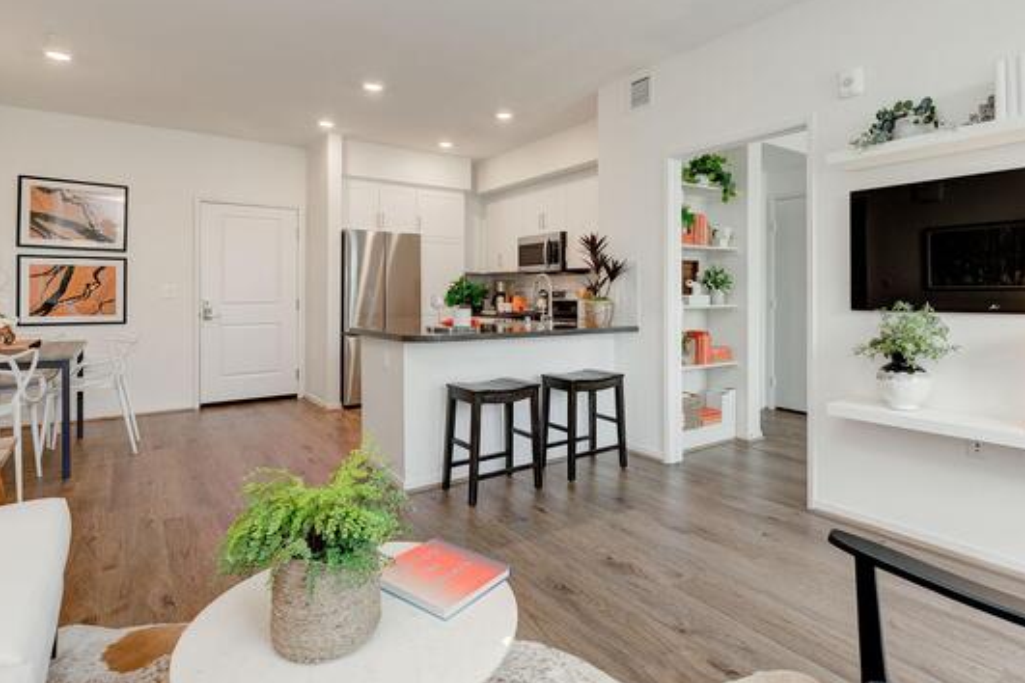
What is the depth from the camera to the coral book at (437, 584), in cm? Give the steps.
Edges: (380, 580), (509, 570)
Actual size parallel to the image plane: about 31.4 cm
Size in pixels = sqrt((509 - 380)^2 + (580 - 570)^2) = 129 px
Focal length: about 590 px
Depth = focal length * actual size / size in pixels = 590 * 31.4 / 129 = 143.6 cm
